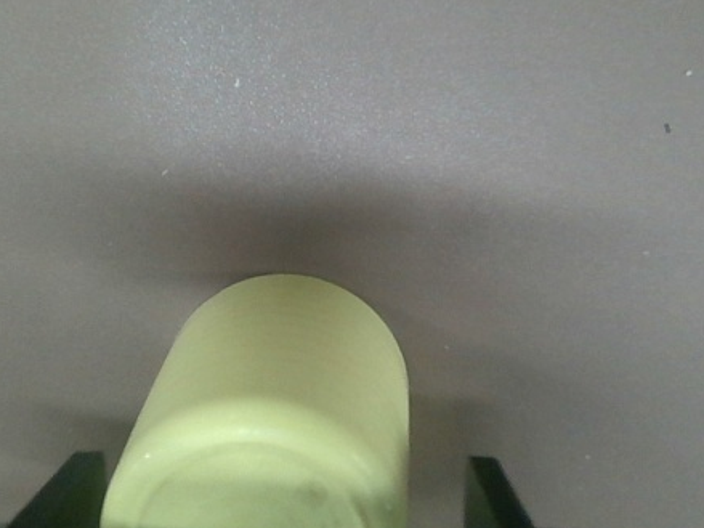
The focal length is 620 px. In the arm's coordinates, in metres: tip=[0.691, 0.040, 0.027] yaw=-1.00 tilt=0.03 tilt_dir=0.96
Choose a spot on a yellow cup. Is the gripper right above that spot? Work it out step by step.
Yellow cup: at (255, 504)
Going straight down, the gripper lands at: (291, 472)
Offset right in the picture ≈ -0.002 m
Offset up in the picture ≈ 0.019 m (as if seen from straight overhead; perspective puts the point's pixel below the landing spot)
Picture right, in the arm's axes = (cos(yaw), sin(yaw)) = (cos(-1.00), sin(-1.00)) = (0.540, -0.841)
Picture up, in the arm's axes = (-sin(yaw), cos(yaw)) = (0.841, 0.540)
Move = offset right × picture right + offset up × picture up = -0.002 × (0.540, -0.841) + 0.019 × (0.841, 0.540) = (0.015, 0.012) m
Goal = tip + move = (0.691, 0.040) + (0.015, 0.012) = (0.706, 0.052) m
Length of the move = √(0.015² + 0.012²) = 0.019 m
Lined up (within 0.02 m)? 0.019 < 0.02, so yes
